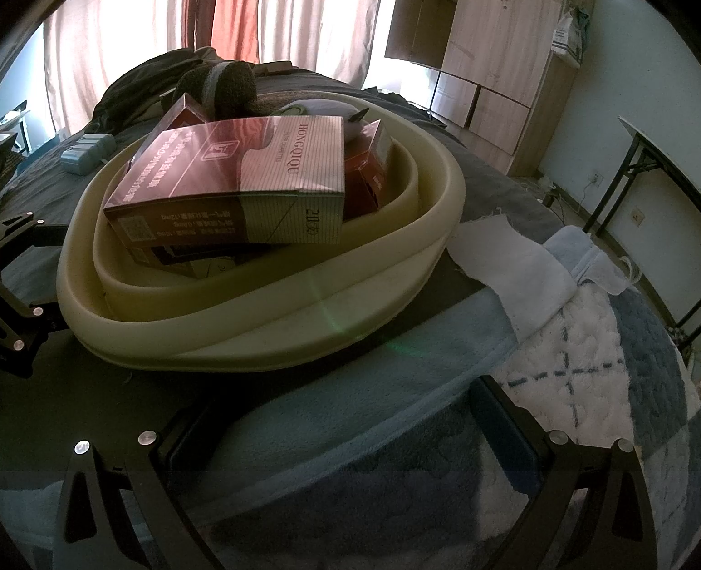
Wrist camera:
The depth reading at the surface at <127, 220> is 8 cm.
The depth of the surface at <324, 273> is 9 cm.
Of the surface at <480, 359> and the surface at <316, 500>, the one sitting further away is the surface at <480, 359>.
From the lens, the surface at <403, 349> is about 12 cm away.
